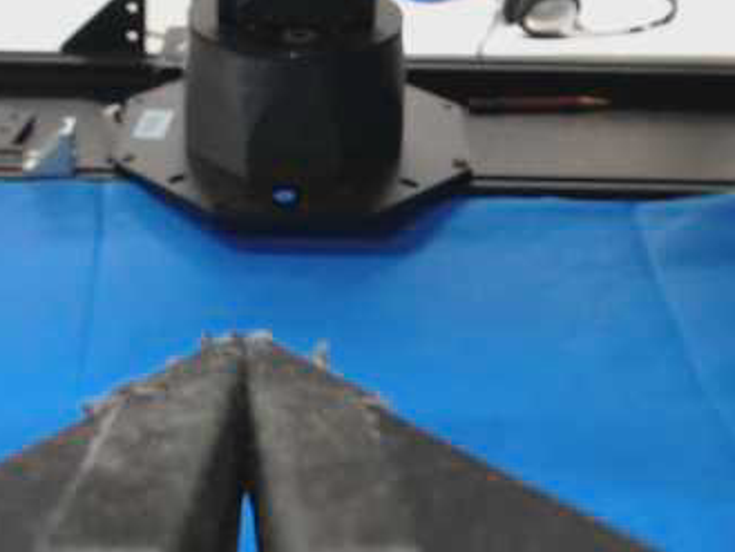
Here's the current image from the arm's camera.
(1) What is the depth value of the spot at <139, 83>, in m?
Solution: 0.986 m, roughly.
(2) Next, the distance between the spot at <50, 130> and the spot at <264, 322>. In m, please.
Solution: That's roughly 0.283 m.
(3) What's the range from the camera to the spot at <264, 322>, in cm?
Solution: That's 72.6 cm.
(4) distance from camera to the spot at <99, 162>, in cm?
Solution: Estimated at 88.9 cm.
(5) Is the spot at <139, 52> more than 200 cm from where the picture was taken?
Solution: No
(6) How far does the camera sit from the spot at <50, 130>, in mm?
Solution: Its depth is about 932 mm.
